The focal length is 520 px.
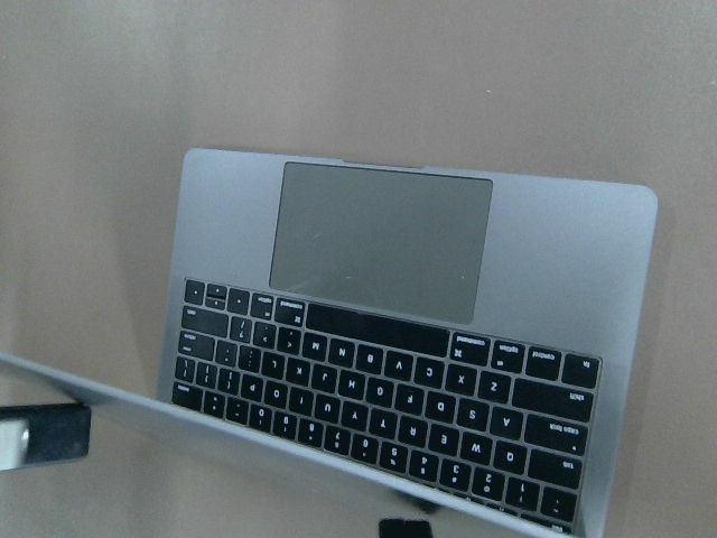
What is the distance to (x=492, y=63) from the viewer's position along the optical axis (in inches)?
12.02

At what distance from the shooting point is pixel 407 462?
313 mm

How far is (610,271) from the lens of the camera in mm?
275

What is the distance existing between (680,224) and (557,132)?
81mm

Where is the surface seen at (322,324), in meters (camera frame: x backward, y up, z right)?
(-0.333, -0.037, -0.024)

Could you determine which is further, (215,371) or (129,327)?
(129,327)

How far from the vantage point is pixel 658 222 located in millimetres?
274

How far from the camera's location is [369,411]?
0.322m

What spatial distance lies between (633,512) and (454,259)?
0.167 metres

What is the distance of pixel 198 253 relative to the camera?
0.370 metres

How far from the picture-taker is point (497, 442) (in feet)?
0.965

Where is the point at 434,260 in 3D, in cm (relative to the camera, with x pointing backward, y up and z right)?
(-30.8, 0.4, 4.4)

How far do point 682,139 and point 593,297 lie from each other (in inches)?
3.71

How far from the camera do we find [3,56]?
45.5 centimetres

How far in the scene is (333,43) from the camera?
34.2 cm

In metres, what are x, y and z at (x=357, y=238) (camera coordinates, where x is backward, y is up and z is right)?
(-0.325, 0.018, -0.001)

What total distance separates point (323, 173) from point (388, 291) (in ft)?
0.288

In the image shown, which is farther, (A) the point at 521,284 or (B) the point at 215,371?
(B) the point at 215,371

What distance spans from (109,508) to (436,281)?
0.322 m

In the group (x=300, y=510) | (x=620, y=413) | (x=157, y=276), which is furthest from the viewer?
(x=157, y=276)

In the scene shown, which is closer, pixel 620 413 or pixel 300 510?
pixel 620 413

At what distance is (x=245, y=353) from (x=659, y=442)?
0.252 m

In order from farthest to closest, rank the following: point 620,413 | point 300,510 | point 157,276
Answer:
point 157,276 > point 300,510 > point 620,413
